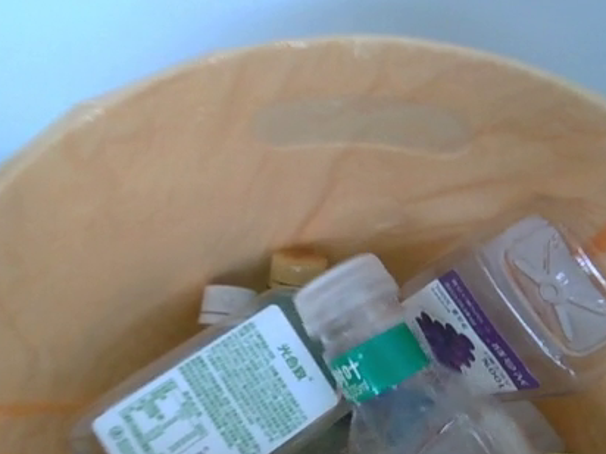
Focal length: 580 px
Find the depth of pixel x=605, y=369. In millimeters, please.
205

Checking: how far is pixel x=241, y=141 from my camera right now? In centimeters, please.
25.0

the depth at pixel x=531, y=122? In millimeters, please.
200

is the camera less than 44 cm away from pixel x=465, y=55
yes

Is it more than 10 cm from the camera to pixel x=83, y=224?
yes

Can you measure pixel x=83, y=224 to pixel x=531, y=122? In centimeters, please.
17.4

